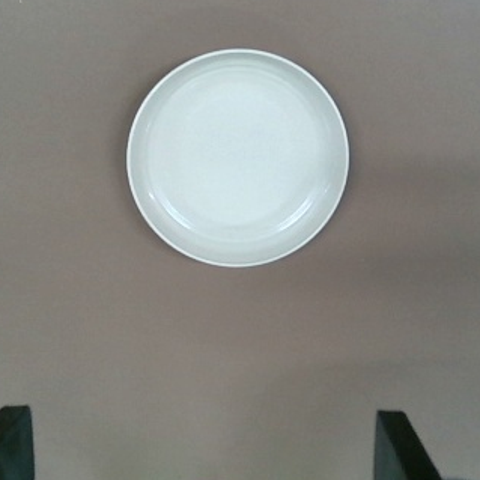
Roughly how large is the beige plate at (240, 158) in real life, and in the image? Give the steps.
True size ≈ 20.0 cm
Edges: (125, 157), (349, 157)
Size in pixels = 349 - 125 = 224 px
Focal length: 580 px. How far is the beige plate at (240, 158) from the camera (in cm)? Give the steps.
Depth = focal length · true size / size in pixels = 580 · 20.0 / 224 = 51.8 cm
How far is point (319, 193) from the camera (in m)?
0.546
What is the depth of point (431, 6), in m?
0.515
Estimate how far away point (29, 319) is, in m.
0.580
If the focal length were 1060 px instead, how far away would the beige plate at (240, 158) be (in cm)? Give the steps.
Depth = focal length · true size / size in pixels = 1060 · 20.0 / 224 = 94.6 cm
